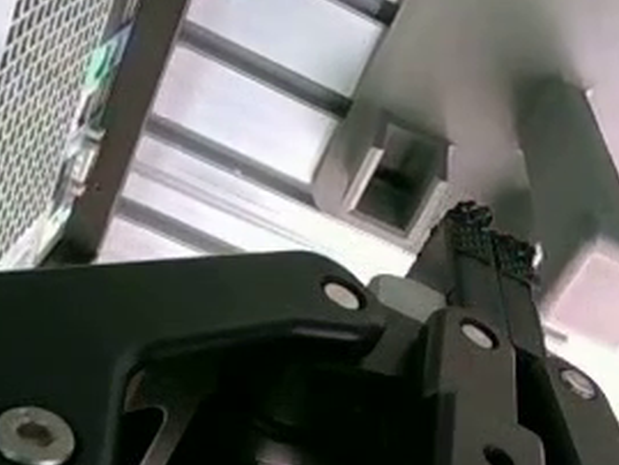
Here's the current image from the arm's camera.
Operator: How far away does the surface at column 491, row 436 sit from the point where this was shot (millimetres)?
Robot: 94
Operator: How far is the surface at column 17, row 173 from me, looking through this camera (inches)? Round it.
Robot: 11
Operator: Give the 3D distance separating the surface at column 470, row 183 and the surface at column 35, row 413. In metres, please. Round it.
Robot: 0.30
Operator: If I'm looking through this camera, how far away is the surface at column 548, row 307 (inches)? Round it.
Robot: 9
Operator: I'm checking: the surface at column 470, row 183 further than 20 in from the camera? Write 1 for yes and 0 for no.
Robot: 0
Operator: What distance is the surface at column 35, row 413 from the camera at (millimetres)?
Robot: 77
